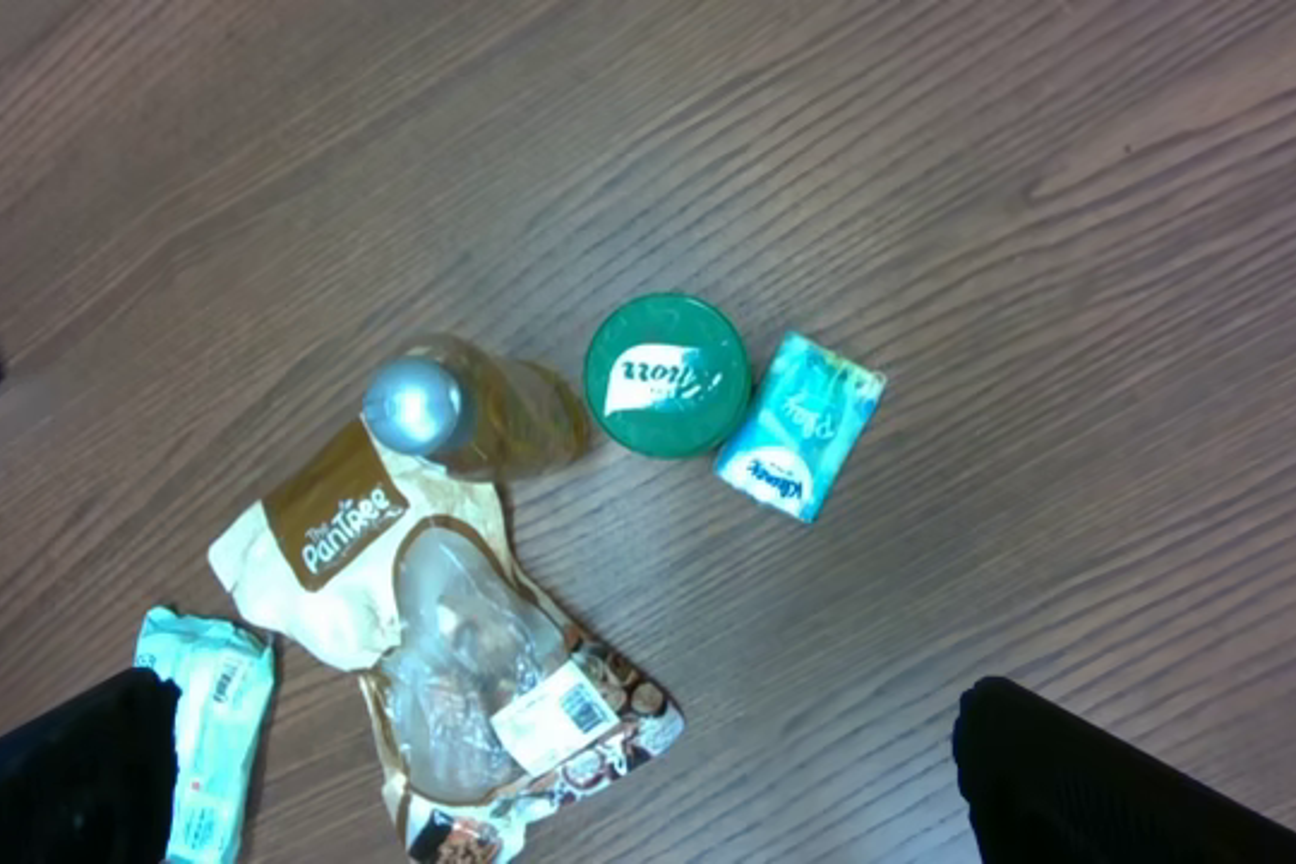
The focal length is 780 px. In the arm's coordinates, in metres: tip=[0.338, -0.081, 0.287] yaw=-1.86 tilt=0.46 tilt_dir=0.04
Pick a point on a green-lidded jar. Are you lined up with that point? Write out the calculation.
Green-lidded jar: at (666, 368)
Where the gripper would land: (682, 503)
Gap right in the image ≈ -0.003 m
Gap up in the image ≈ 0.059 m
Image right, in the arm's axes = (cos(yaw), sin(yaw)) = (cos(-1.86), sin(-1.86)) = (-0.285, -0.958)
Image up, in the arm's axes = (-sin(yaw), cos(yaw)) = (0.958, -0.285)
Move = gap right × image right + gap up × image up = -0.003 × (-0.285, -0.958) + 0.059 × (0.958, -0.285) = (0.057, -0.014) m
Target = tip + move = (0.338, -0.081) + (0.057, -0.014) = (0.395, -0.095) m
Distance to move = √(0.057² + (-0.014)²) = 0.059 m
Lined up (within 0.02 m)? 0.059 ≥ 0.02, so no
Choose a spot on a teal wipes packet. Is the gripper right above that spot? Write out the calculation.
Teal wipes packet: at (788, 447)
Where the gripper would land: (682, 503)
Gap right in the image ≈ 0.049 m
Gap up in the image ≈ 0.028 m
Image right, in the arm's axes = (cos(yaw), sin(yaw)) = (cos(-1.86), sin(-1.86)) = (-0.285, -0.958)
Image up, in the arm's axes = (-sin(yaw), cos(yaw)) = (0.958, -0.285)
Move = gap right × image right + gap up × image up = 0.049 × (-0.285, -0.958) + 0.028 × (0.958, -0.285) = (0.013, -0.055) m
Target = tip + move = (0.338, -0.081) + (0.013, -0.055) = (0.351, -0.136) m
Distance to move = √(0.013² + (-0.055)²) = 0.057 m
Lined up (within 0.02 m)? 0.057 ≥ 0.02, so no
